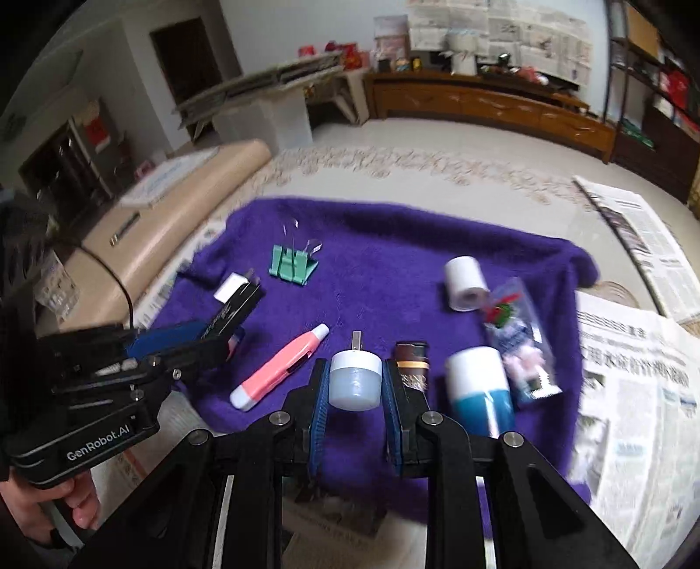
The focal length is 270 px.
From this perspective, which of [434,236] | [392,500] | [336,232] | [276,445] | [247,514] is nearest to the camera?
[247,514]

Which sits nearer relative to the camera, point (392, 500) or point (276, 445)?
point (276, 445)

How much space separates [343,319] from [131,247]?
34.7cm

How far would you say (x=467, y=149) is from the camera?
1.248m

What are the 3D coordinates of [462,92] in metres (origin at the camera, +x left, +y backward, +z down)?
(-0.705, -1.288, -1.362)

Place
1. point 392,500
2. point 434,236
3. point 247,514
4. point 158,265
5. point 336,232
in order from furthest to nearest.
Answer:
point 158,265, point 336,232, point 434,236, point 392,500, point 247,514

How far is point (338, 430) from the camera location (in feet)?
0.516

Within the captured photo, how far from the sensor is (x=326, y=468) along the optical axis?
0.143 meters

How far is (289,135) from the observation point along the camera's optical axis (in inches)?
51.16

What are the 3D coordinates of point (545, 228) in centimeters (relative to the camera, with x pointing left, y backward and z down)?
(-21.1, -23.8, -7.8)

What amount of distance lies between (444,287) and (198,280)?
0.747 ft

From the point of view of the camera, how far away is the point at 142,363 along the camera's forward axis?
95mm

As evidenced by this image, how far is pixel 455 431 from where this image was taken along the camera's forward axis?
69 millimetres

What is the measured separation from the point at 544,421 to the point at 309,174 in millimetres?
415

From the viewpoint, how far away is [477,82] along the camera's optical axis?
1.203m

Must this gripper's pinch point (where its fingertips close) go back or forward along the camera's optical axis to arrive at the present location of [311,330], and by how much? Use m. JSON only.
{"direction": "forward", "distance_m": 0.076}

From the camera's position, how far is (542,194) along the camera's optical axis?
274 mm

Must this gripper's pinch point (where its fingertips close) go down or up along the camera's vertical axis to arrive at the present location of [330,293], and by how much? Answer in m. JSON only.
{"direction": "up", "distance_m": 0.041}

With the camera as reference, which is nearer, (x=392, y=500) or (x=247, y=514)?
(x=247, y=514)

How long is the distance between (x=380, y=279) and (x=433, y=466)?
0.574 feet

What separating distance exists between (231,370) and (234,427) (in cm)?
6.7

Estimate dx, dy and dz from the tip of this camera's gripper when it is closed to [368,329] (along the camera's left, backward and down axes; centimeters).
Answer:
(-0.8, -6.8, -1.4)

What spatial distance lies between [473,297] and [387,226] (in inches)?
4.07

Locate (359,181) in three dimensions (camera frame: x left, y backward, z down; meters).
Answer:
(-0.006, -0.340, -0.159)

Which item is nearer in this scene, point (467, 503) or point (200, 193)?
point (467, 503)

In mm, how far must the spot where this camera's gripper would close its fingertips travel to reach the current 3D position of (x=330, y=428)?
58

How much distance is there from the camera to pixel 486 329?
17.6cm
